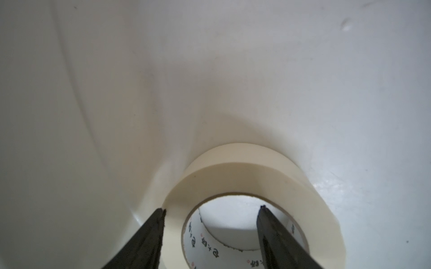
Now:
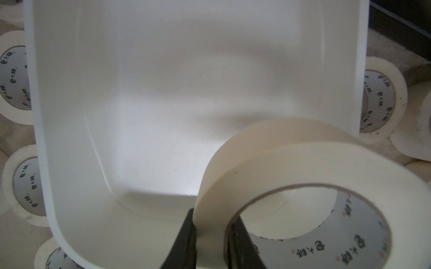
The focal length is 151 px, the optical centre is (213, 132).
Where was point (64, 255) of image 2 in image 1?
out of view
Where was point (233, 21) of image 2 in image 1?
out of view
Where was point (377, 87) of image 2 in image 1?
out of view
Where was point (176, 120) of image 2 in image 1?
[280, 144]
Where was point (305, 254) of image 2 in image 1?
moved
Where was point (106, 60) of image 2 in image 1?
[130, 42]
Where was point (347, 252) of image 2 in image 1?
moved
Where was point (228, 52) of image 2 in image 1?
out of view
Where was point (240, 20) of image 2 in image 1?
out of view
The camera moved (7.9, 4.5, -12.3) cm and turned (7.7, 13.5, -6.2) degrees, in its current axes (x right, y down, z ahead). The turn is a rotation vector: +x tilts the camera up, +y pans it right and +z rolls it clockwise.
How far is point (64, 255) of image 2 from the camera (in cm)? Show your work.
Match in image 1: out of view, so can't triangulate
Depth ≈ 25.6 cm
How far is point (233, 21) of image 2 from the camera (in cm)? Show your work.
Match in image 1: out of view, so can't triangulate
Depth ≈ 22.8 cm
